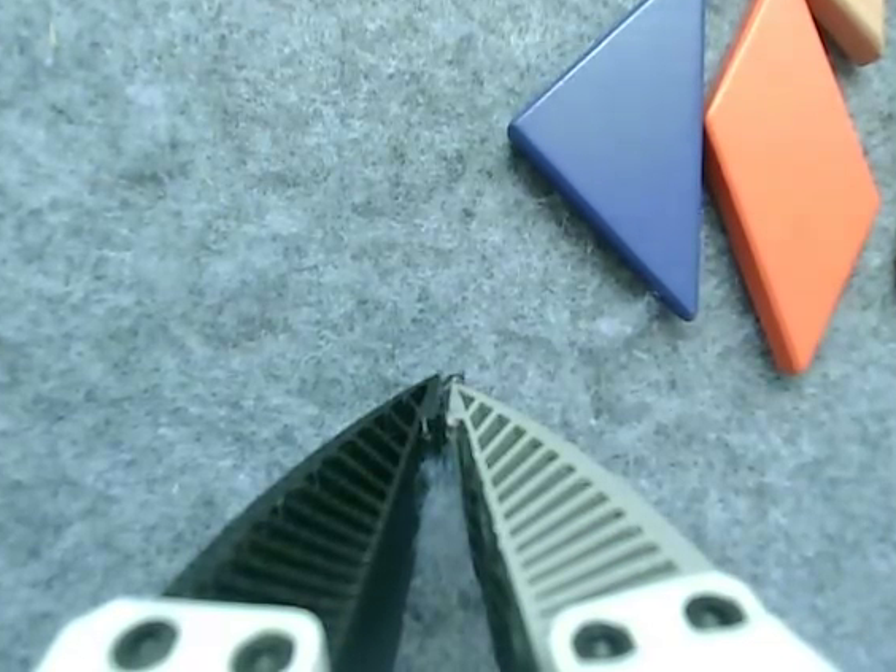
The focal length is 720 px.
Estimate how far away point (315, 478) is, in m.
0.099
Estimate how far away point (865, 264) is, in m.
0.136
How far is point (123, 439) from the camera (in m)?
0.129
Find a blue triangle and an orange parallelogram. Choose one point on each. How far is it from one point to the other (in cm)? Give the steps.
Blue triangle: pixel (612, 132), depth ≈ 12.5 cm
Orange parallelogram: pixel (790, 178), depth ≈ 12.7 cm
Offset across the image ≈ 3.2 cm
Depth offset = 12.7 − 12.5 = 0.2 cm
Straight-line distance = √(offset across the image² + depth offset²) = √(3.2² + 0.2²) = 3.2 cm
